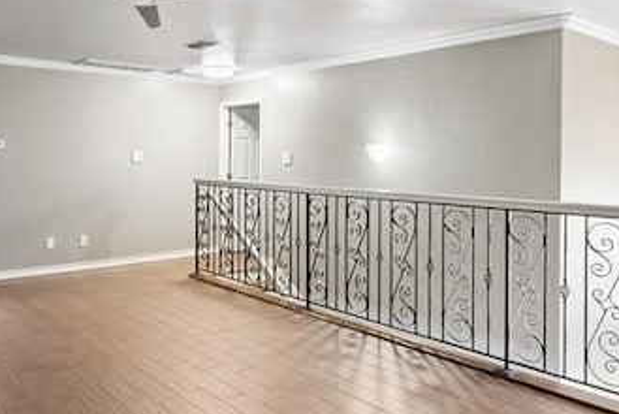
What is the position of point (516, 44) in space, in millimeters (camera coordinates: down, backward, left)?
(-1400, -5018, -1727)

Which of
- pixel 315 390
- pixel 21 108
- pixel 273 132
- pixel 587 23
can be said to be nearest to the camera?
pixel 315 390

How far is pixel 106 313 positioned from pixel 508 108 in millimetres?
3933

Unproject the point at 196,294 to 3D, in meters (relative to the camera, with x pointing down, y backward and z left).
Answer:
(0.86, -5.61, 1.15)

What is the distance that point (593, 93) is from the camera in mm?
5179

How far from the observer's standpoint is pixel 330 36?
5288 mm

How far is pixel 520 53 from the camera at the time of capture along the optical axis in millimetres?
5007

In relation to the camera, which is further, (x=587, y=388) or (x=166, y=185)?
(x=166, y=185)

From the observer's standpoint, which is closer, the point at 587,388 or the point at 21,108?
the point at 587,388

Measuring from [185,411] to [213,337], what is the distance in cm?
123

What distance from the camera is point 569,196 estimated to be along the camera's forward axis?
4885mm

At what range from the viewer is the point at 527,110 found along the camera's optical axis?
4.99 metres

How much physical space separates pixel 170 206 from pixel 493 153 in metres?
4.24

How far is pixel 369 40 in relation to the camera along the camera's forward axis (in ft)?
18.1

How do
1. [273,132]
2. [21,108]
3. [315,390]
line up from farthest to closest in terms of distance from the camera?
[273,132] > [21,108] > [315,390]

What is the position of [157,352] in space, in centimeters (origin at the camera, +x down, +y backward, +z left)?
(102, -394, 108)

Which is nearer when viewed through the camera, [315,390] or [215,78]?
[315,390]

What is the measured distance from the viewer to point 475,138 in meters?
5.35

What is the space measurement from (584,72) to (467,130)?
102 cm

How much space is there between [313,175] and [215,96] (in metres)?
2.14

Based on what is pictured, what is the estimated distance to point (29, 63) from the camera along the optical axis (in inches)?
237

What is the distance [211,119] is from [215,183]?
222 cm

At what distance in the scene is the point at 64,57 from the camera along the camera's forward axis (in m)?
5.93
